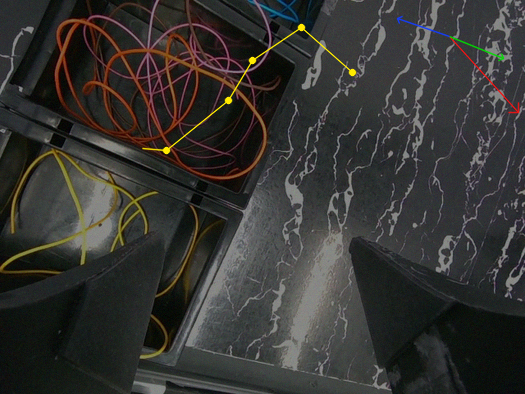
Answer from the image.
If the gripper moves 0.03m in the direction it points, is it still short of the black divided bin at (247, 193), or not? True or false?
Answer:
true
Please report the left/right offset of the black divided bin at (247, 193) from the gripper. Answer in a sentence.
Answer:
I'd say 0.010m left.
